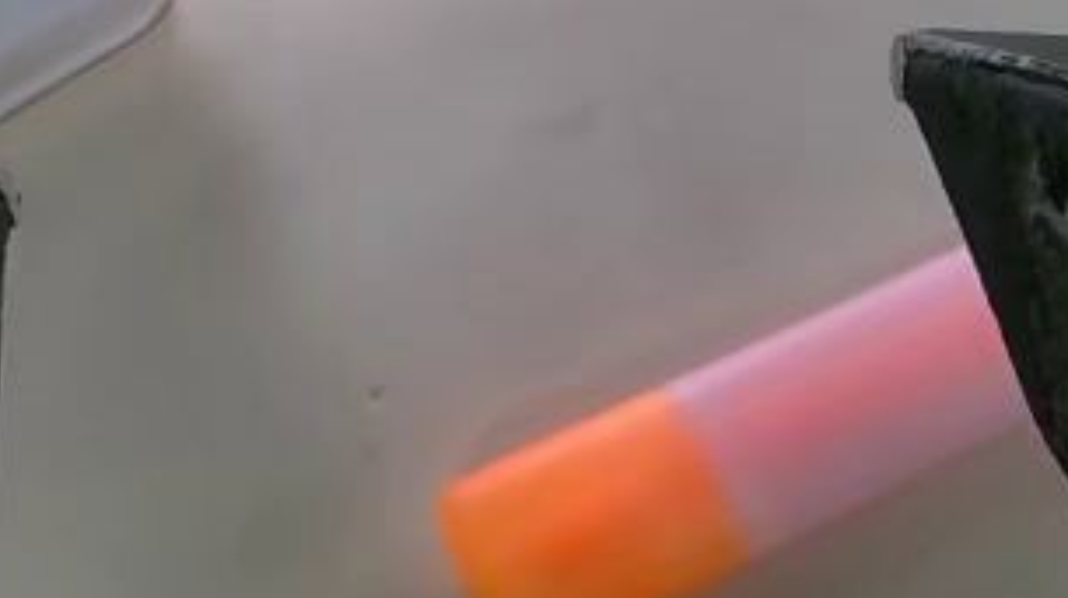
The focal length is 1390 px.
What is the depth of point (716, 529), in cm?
18.5
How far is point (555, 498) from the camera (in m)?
0.185
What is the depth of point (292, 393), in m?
0.205
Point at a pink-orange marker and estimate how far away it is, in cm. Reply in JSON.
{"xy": [579, 540], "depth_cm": 18.2}
